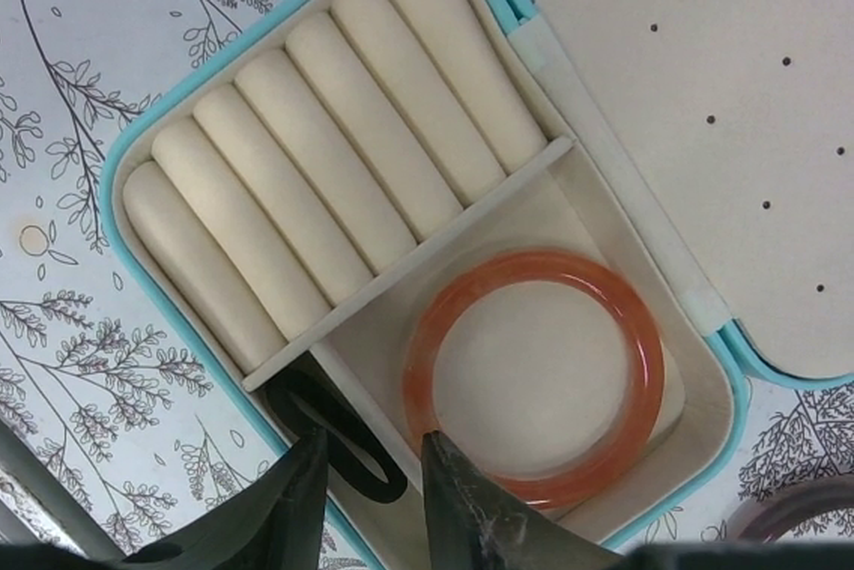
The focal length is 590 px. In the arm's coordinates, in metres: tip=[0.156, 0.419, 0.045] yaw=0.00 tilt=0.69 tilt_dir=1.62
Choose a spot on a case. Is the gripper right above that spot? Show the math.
Case: pixel (608, 196)
Where the gripper would land: (376, 435)
Offset right in the image ~ 0.057 m
Offset up in the image ~ 0.061 m
Image right, in the arm's axes = (cos(yaw), sin(yaw)) = (cos(0.00), sin(0.00)) = (1.000, 0.000)
Image up, in the arm's axes = (-sin(yaw), cos(yaw)) = (0.000, 1.000)
Move = offset right * image right + offset up * image up = 0.057 * (1.000, 0.000) + 0.061 * (0.000, 1.000) = (0.057, 0.061) m
Goal = tip + move = (0.156, 0.419) + (0.057, 0.061) = (0.213, 0.480) m
Distance to move = sqrt(0.057**2 + 0.061**2) = 0.083 m
Lined up (within 0.02 m)? 0.083 >= 0.02, so no
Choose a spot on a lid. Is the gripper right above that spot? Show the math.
Lid: pixel (725, 98)
Where the gripper would land: (376, 435)
Offset right in the image ~ 0.084 m
Offset up in the image ~ 0.084 m
Image right, in the arm's axes = (cos(yaw), sin(yaw)) = (cos(0.00), sin(0.00)) = (1.000, 0.000)
Image up, in the arm's axes = (-sin(yaw), cos(yaw)) = (0.000, 1.000)
Move = offset right * image right + offset up * image up = 0.084 * (1.000, 0.000) + 0.084 * (0.000, 1.000) = (0.084, 0.084) m
Goal = tip + move = (0.156, 0.419) + (0.084, 0.084) = (0.240, 0.503) m
Distance to move = sqrt(0.084**2 + 0.084**2) = 0.119 m
Lined up (within 0.02 m)? 0.119 >= 0.02, so no
